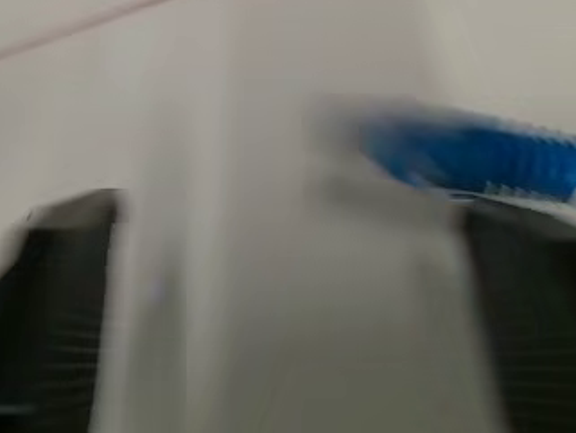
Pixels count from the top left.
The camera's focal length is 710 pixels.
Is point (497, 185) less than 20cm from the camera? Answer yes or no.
yes
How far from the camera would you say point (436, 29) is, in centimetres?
It's 16.9cm away.
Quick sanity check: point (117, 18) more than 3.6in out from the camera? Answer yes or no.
yes
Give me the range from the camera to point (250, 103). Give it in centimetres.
The depth is 17.4cm.
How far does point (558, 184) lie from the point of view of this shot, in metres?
Close to 0.112m.
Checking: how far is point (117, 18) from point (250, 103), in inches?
The distance is about 2.5in.
